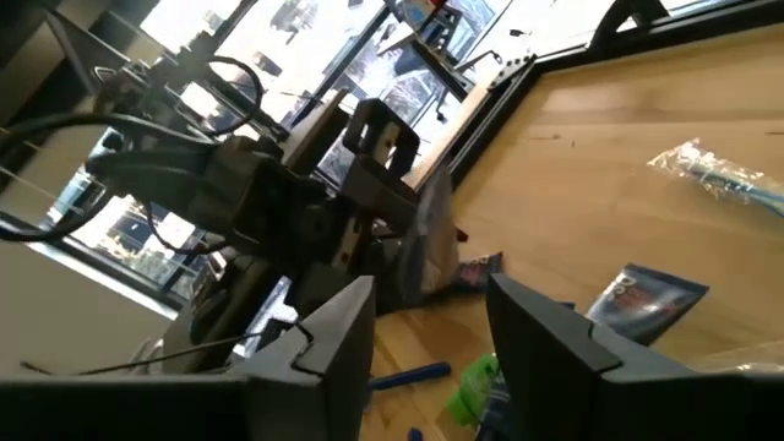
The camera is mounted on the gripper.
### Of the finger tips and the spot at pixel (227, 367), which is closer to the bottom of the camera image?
The spot at pixel (227, 367).

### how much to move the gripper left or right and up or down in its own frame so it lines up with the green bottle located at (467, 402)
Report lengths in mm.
36 mm to the right / 159 mm down.

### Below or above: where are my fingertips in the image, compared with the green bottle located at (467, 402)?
Above.

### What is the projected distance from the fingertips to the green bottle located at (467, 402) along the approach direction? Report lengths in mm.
117 mm.

